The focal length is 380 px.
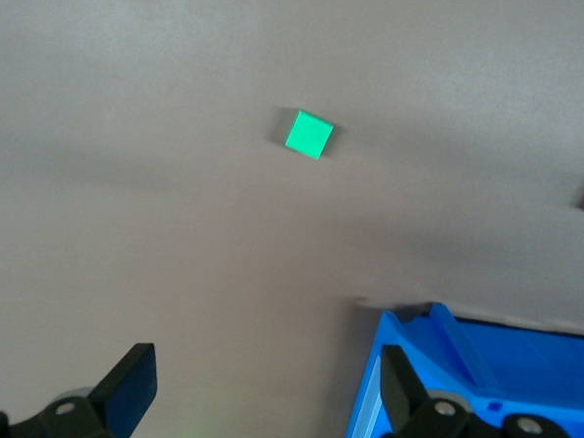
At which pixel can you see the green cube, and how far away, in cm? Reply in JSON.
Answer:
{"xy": [309, 133], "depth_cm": 37.1}

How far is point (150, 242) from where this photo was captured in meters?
0.445

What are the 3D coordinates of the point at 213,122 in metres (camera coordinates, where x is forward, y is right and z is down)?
(0.397, -0.081, -0.100)

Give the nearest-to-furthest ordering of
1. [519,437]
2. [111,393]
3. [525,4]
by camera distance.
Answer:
[519,437] → [111,393] → [525,4]

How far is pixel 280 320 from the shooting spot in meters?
0.479

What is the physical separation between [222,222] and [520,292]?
0.368 meters

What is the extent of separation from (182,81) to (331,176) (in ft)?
0.595

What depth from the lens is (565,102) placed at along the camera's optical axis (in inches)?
15.05

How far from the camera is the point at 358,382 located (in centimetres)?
51.2

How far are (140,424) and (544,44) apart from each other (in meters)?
0.679

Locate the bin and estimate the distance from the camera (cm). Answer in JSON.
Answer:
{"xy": [487, 379], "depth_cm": 35.8}

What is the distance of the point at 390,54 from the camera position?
0.371 m

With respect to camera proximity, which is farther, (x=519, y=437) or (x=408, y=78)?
(x=408, y=78)

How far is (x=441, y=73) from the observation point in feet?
1.233

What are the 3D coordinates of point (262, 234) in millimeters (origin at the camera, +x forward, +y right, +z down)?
(439, -33, 18)

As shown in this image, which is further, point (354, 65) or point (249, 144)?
point (249, 144)

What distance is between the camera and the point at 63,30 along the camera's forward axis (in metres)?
0.369

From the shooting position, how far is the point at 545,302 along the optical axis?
463 mm

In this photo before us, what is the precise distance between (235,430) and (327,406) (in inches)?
5.51
